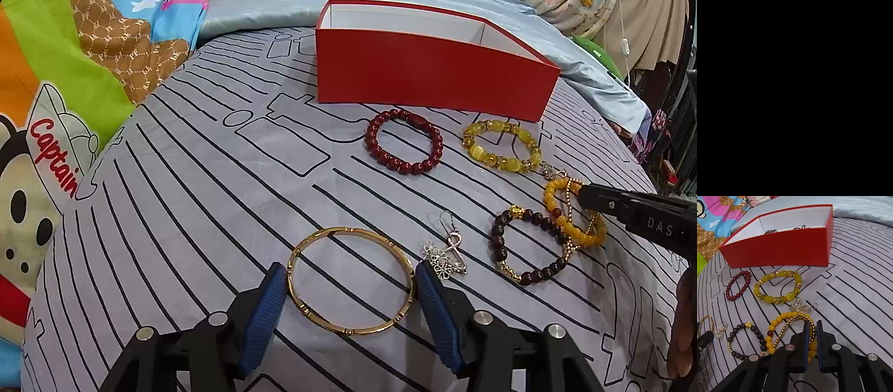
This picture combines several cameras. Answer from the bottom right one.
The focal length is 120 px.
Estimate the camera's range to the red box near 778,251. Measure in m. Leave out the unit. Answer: 0.177
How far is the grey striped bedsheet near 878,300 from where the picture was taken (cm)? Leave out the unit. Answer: 12.0
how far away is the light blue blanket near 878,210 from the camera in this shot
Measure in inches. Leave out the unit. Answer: 10.2
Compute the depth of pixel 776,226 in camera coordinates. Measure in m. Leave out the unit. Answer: 0.317
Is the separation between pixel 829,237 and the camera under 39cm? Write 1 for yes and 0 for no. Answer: 1
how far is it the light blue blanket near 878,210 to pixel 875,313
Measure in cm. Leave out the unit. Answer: 41.5
